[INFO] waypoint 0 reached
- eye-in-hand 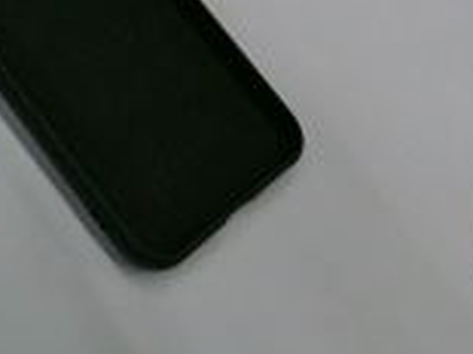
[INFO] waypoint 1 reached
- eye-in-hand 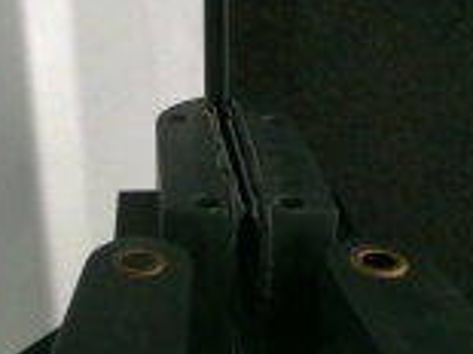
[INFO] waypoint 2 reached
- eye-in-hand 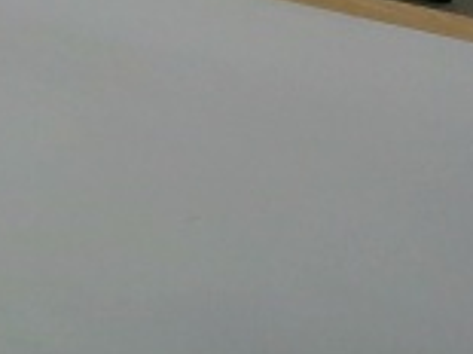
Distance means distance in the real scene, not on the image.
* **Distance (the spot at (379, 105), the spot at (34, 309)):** 19.4 centimetres
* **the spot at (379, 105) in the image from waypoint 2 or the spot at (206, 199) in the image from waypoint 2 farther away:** the spot at (379, 105) in the image from waypoint 2
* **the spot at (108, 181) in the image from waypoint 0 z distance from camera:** 19.2 centimetres
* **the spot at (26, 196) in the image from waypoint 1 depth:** 15.8 centimetres
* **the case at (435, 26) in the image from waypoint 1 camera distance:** 11.0 centimetres
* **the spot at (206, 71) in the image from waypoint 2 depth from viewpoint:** 33.4 centimetres
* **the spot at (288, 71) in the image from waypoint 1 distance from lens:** 10.4 centimetres
